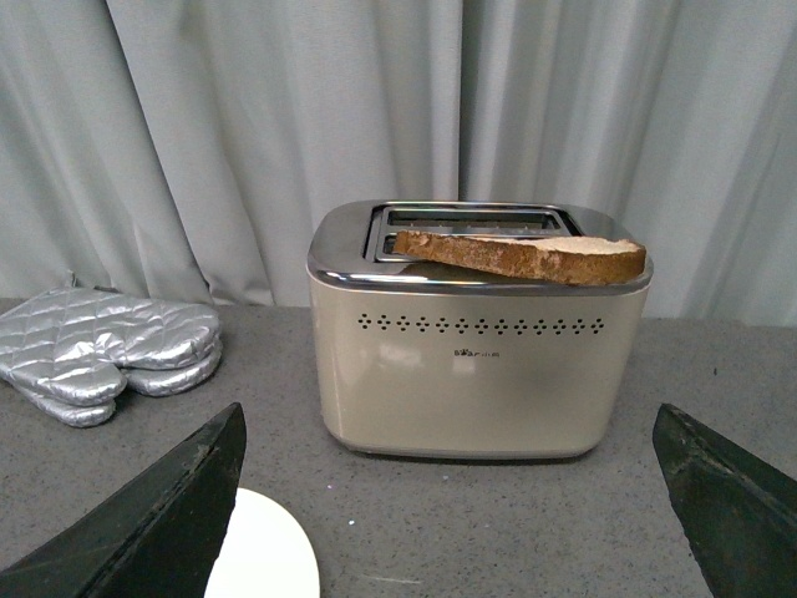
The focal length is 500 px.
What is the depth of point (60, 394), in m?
0.450
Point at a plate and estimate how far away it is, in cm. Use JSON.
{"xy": [267, 557], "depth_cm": 34.2}
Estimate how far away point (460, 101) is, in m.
0.541
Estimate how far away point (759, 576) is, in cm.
7.4
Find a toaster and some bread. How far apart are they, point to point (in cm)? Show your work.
Toaster: pixel (452, 361), depth ≈ 35.4 cm
Bread: pixel (565, 261), depth ≈ 25.2 cm
Difference in the image plane ≈ 7.8 cm
Depth difference = 35.4 − 25.2 = 10.2 cm
Straight-line distance = √(difference in the image plane² + depth difference²) = √(7.8² + 10.2²) = 12.8 cm
